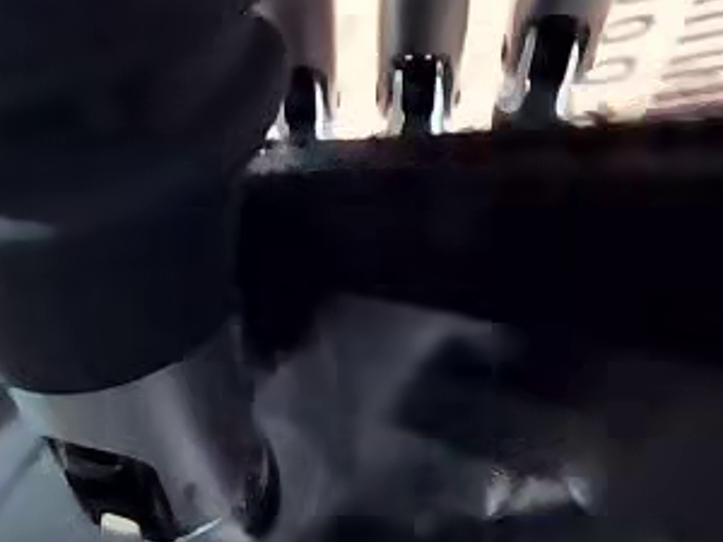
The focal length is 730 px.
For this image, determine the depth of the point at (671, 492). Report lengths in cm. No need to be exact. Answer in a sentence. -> The point at (671, 492) has a depth from the camera of 9 centimetres.
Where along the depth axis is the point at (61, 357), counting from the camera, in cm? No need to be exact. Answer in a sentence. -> Relative to the camera, the point at (61, 357) sits at a depth of 6 centimetres.
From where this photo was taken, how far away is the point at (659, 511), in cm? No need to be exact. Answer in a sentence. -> From the lens, the point at (659, 511) is about 9 centimetres away.
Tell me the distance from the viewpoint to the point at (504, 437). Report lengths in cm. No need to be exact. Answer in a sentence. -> The distance between the lens and the point at (504, 437) is 11 centimetres.
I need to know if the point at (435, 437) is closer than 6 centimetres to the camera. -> No
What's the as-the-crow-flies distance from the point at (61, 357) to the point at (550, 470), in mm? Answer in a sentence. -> The estimated distance from the point at (550, 470) to the point at (61, 357) is 67 millimetres.
